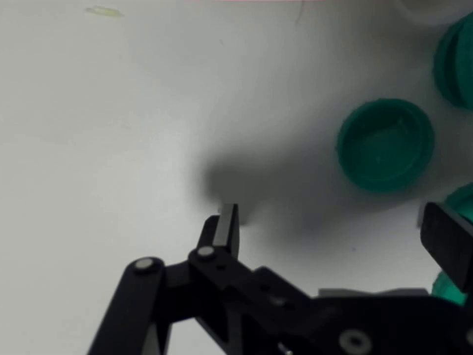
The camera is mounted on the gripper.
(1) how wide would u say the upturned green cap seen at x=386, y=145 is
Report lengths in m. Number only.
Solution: 0.042
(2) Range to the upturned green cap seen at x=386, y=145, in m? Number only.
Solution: 0.152
